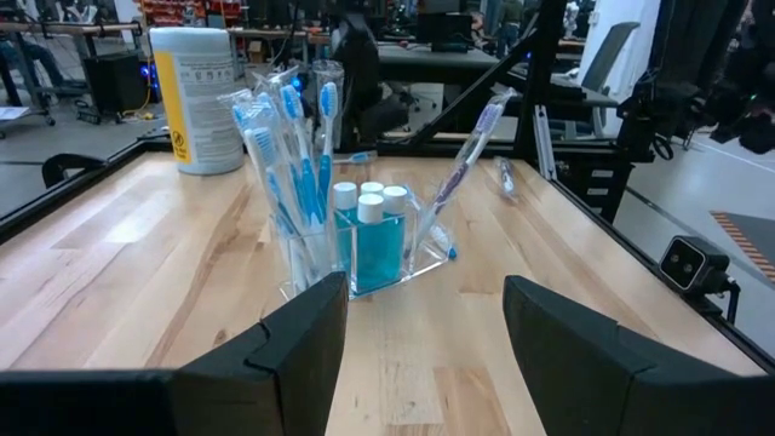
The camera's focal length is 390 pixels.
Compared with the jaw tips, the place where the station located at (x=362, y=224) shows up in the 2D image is higher.
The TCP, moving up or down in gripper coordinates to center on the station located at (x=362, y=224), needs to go 0.07 meters down.
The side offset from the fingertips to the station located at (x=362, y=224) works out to 0.04 meters to the left.
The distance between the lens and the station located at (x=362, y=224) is 0.36 meters.
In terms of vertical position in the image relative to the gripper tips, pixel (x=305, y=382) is further down.
